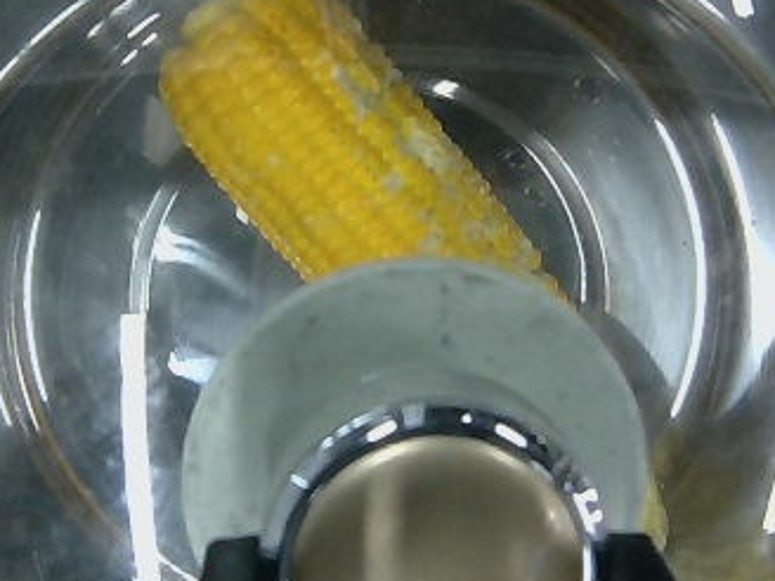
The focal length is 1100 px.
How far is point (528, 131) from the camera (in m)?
0.284
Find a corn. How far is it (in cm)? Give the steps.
Location: (303, 119)
Edge pixels: (263, 232), (424, 104)
Apparent size = √((424 - 263)² + (232 - 104)²) = 206 px
Physical size ≈ 4.9 cm
Distance = focal length · physical size / apparent size = 1100 · 4.9 / 206 = 26.2 cm
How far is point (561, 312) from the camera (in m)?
0.162
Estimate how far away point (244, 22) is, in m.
0.245
